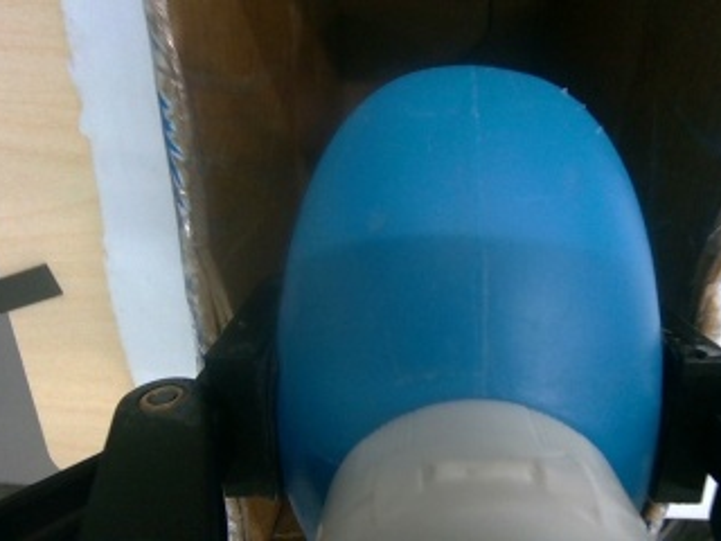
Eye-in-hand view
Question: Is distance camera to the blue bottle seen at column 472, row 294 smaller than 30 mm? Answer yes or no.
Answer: No

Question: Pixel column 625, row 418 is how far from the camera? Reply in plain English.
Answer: About 67 mm from the camera.

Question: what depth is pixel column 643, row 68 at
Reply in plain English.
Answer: 114 mm or so.

